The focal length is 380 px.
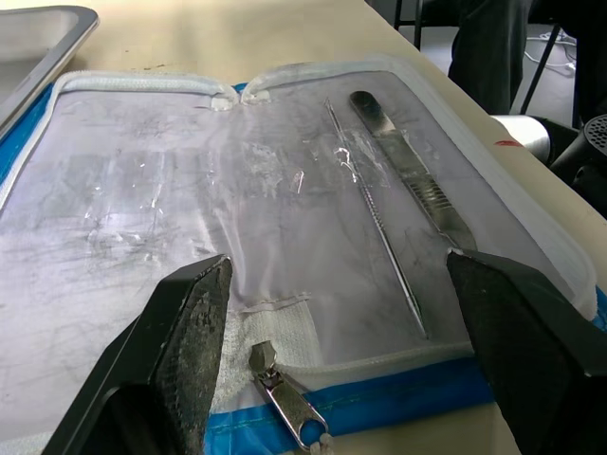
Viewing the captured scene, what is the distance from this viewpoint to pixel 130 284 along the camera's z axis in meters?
0.103

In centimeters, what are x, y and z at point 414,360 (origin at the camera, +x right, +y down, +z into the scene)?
(2.6, 3.1, 8.6)

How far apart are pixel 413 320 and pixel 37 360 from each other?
91 mm

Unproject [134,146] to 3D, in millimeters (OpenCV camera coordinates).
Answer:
(-68, -32, 148)

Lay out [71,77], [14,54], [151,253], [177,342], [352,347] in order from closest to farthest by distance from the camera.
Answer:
[177,342]
[352,347]
[151,253]
[71,77]
[14,54]

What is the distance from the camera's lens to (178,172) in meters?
0.137

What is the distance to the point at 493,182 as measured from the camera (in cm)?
12.6

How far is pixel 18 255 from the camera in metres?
0.108

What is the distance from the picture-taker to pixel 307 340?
9.2cm

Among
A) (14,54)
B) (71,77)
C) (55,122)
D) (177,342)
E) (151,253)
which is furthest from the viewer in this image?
(14,54)

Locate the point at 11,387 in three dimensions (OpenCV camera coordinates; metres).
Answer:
(-0.066, 0.036, 0.083)

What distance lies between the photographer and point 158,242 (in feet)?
0.374

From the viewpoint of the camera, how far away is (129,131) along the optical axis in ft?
0.511

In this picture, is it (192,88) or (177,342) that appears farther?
(192,88)

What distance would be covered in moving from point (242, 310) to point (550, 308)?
0.069m

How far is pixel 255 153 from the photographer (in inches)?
5.67

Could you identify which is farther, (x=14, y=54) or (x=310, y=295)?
(x=14, y=54)

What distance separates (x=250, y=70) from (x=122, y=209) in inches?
4.85

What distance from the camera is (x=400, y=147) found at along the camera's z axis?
0.143m

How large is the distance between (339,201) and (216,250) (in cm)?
4.3

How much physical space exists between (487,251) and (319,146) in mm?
72
